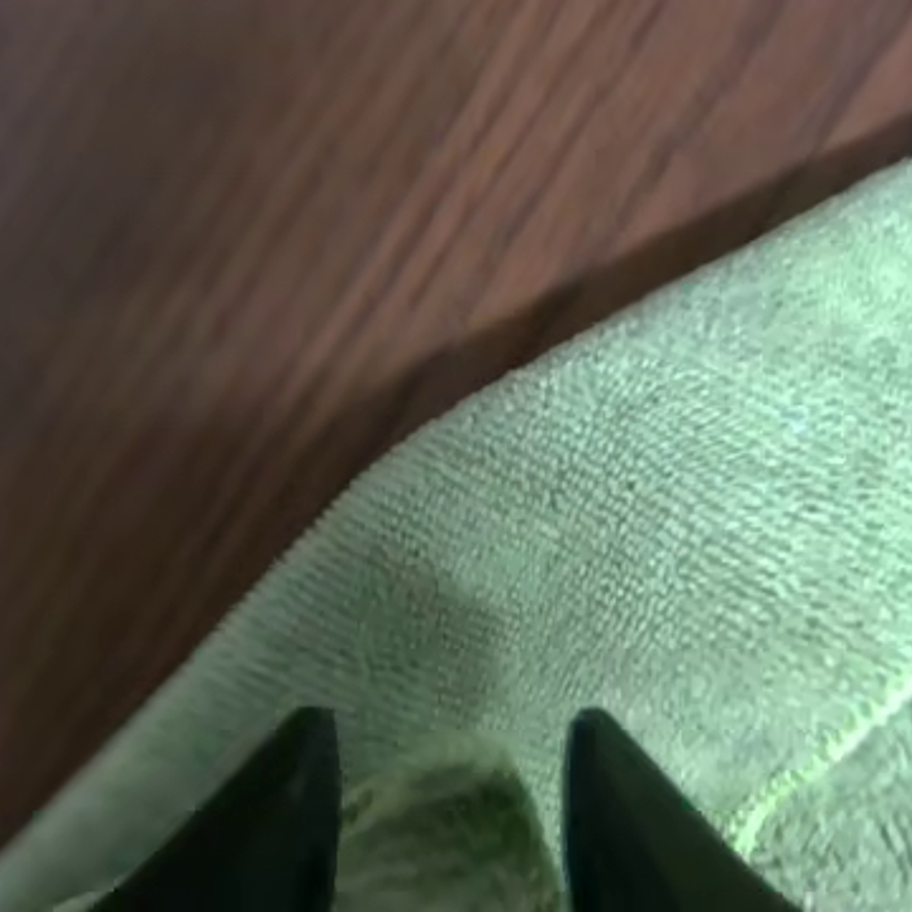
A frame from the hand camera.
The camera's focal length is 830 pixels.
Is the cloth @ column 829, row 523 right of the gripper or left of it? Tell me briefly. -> Horizontally, the cloth @ column 829, row 523 is offset from the gripper to the right.
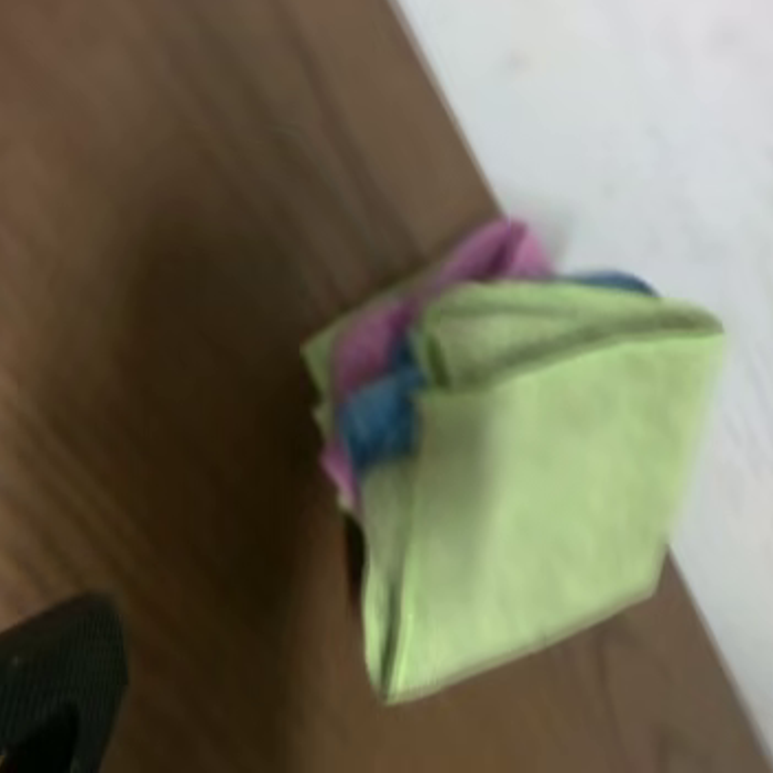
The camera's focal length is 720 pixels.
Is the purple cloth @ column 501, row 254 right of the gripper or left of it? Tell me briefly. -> Horizontally, the purple cloth @ column 501, row 254 is offset from the gripper to the right.
